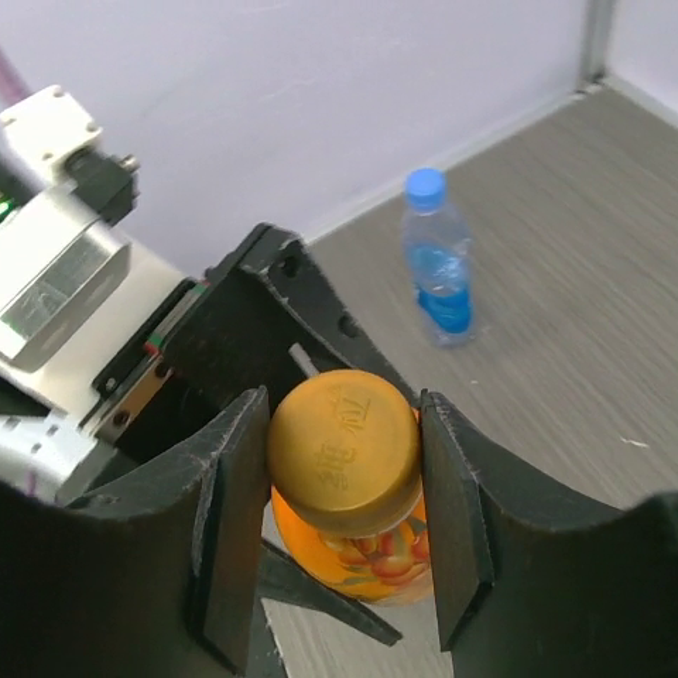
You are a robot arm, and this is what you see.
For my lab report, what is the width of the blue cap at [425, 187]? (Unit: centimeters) about 3.1 cm
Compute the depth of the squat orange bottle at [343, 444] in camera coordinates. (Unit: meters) about 0.137 m
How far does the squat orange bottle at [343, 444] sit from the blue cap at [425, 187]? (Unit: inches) about 13.4 in
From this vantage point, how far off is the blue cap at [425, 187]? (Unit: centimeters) about 43.9 cm
